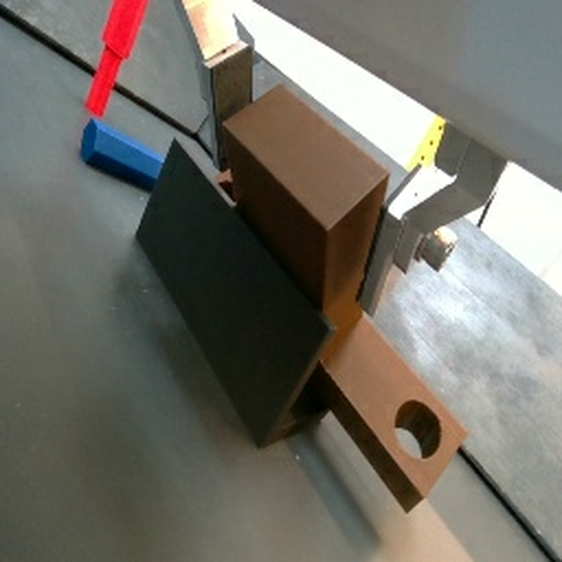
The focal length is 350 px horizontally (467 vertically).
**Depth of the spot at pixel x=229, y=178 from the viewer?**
Approx. 8.9 inches.

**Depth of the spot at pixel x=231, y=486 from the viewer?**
Approx. 4.7 inches.

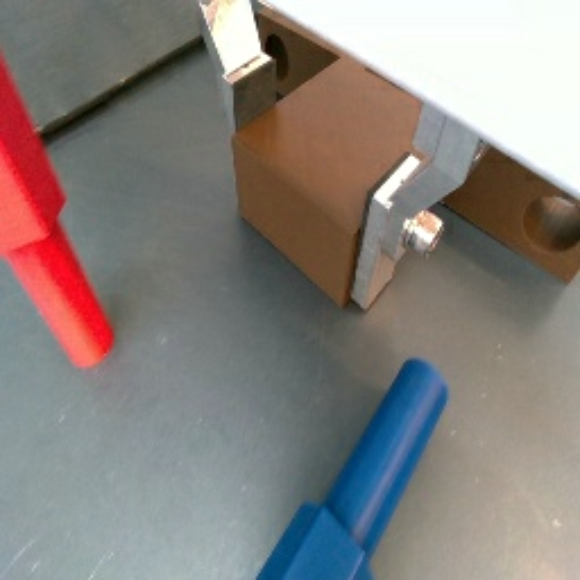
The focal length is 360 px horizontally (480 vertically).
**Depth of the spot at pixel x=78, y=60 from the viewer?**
Approx. 7.9 inches.

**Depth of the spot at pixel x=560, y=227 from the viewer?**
Approx. 6.5 inches.

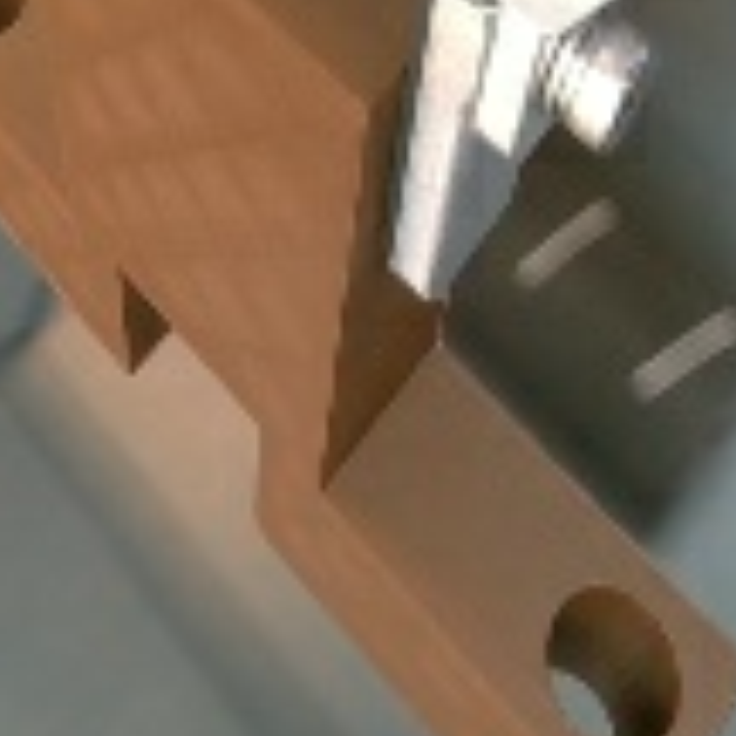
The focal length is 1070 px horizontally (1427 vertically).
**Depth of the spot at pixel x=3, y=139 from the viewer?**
Approx. 7.6 inches.

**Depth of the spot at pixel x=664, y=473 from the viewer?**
Approx. 15.9 inches.

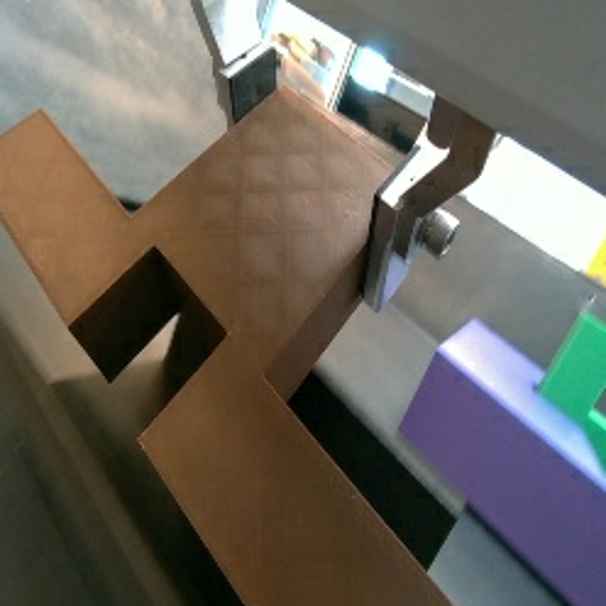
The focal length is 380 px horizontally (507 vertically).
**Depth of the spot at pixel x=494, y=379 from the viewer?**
Approx. 9.7 inches.

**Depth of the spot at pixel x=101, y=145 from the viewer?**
Approx. 10.9 inches.

